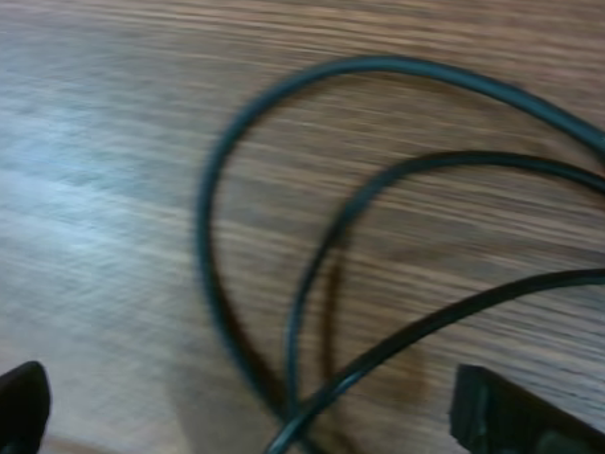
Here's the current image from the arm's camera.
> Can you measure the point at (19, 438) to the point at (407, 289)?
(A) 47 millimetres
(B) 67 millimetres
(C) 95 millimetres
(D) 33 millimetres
(C)
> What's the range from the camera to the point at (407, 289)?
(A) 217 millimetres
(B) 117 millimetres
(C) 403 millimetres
(B)
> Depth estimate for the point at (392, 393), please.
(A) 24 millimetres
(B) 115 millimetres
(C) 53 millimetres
(B)
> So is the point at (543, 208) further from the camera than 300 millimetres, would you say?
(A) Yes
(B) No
(B)
